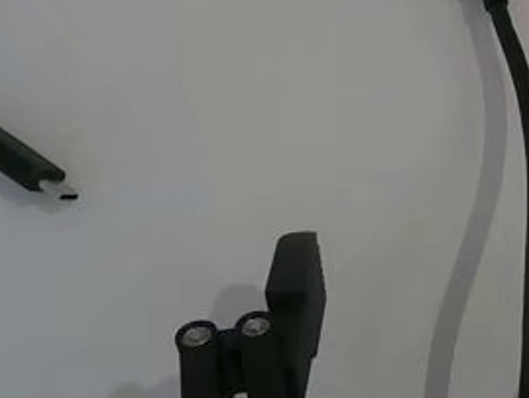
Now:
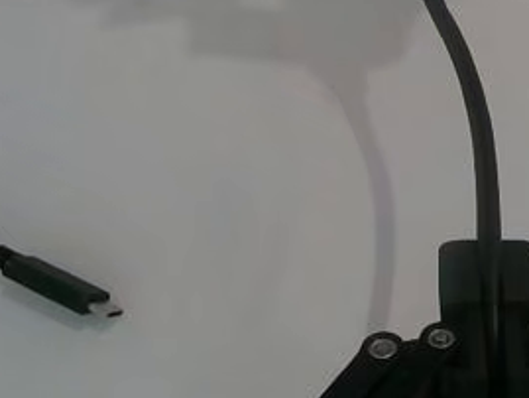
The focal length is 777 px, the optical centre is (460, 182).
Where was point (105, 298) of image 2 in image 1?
[59, 177]
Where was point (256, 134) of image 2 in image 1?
[264, 17]
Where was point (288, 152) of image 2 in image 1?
[297, 44]
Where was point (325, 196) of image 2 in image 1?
[334, 101]
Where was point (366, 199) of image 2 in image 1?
[380, 114]
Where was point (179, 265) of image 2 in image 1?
[154, 151]
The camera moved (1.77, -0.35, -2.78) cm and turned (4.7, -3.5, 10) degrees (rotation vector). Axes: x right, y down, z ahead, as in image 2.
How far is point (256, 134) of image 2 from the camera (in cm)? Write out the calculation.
Match in image 1: (264, 17)
Lens distortion: small
With the camera's turn undone = (264, 17) rotated by (-4.7, 3.5, -10) degrees = (296, 115)
Shift in x = 296 - 256 = 40 px
Pixels from centre = 296 - 460 = -164 px
Depth = (focal length * move right - pixels from centre * move ahead) / shift = (777 * 1.77 - (-164) * (-2.78)) / 40 = (1375.29 - 455.92) / 40 = 919.37 / 40 = 23.0 cm
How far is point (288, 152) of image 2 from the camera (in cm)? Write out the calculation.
Match in image 1: (297, 44)
Lens distortion: small
With the camera's turn undone = (297, 44) rotated by (-4.7, 3.5, -10) degrees = (332, 135)
Shift in x = 332 - 288 = 44 px
Pixels from centre = 332 - 460 = -128 px
Depth = (focal length * move right - pixels from centre * move ahead) / shift = (777 * 1.77 - (-128) * (-2.78)) / 44 = (1375.29 - 355.84) / 44 = 1019.45 / 44 = 23.2 cm
